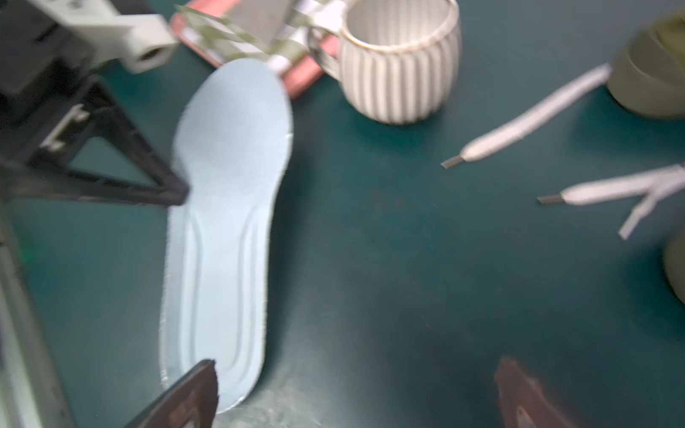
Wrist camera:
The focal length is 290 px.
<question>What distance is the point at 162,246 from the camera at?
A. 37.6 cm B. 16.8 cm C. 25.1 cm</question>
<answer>C</answer>
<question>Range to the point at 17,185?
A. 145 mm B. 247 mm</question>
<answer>A</answer>
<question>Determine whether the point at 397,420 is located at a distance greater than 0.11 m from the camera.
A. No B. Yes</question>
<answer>B</answer>
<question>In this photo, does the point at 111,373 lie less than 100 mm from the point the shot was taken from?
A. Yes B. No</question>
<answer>B</answer>
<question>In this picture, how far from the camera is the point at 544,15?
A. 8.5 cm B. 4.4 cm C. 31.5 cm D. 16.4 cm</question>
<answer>C</answer>
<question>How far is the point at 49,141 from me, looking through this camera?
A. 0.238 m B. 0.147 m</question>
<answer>B</answer>
